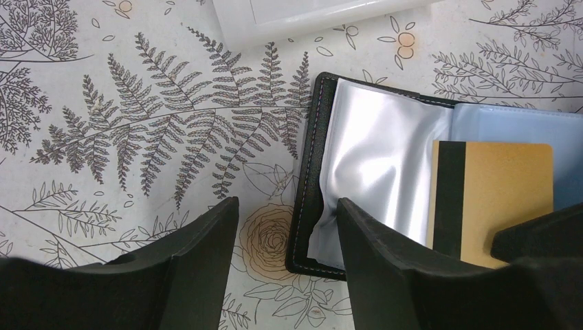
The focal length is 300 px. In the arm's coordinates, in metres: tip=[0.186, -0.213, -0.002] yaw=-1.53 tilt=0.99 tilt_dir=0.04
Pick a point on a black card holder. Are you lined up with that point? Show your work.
Black card holder: at (309, 207)
Where the gripper would land if it went straight down: (288, 205)
Error right in the image ~ 0.011 m
Error up in the image ~ -0.001 m
Image right, in the arm's axes = (cos(yaw), sin(yaw)) = (cos(-1.53), sin(-1.53)) = (0.041, -0.999)
Image up, in the arm's axes = (-sin(yaw), cos(yaw)) = (0.999, 0.041)
Move = error right * image right + error up * image up = 0.011 * (0.041, -0.999) + (-0.001) * (0.999, 0.041) = (-0.001, -0.011) m
New position = tip + move = (0.186, -0.213) + (-0.001, -0.011) = (0.185, -0.224) m
Length of the move = sqrt((-0.001)**2 + (-0.011)**2) = 0.011 m
Lined up (within 0.02 m)? 0.011 < 0.02, so yes
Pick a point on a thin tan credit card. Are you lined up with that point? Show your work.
Thin tan credit card: at (491, 175)
Where the gripper would land if it went straight down: (288, 205)
Error right in the image ~ 0.100 m
Error up in the image ~ 0.015 m
Image right, in the arm's axes = (cos(yaw), sin(yaw)) = (cos(-1.53), sin(-1.53)) = (0.041, -0.999)
Image up, in the arm's axes = (-sin(yaw), cos(yaw)) = (0.999, 0.041)
Move = error right * image right + error up * image up = 0.100 * (0.041, -0.999) + 0.015 * (0.999, 0.041) = (0.019, -0.099) m
New position = tip + move = (0.186, -0.213) + (0.019, -0.099) = (0.205, -0.312) m
Length of the move = sqrt(0.019**2 + (-0.099)**2) = 0.101 m
Lined up (within 0.02 m)? 0.101 >= 0.02, so no
